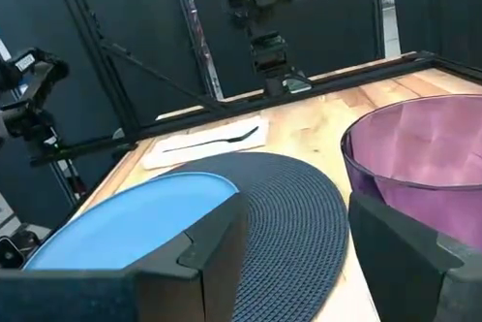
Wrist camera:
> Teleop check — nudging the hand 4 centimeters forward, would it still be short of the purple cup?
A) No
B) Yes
B) Yes
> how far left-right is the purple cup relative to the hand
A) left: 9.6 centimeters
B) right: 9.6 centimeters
B) right: 9.6 centimeters
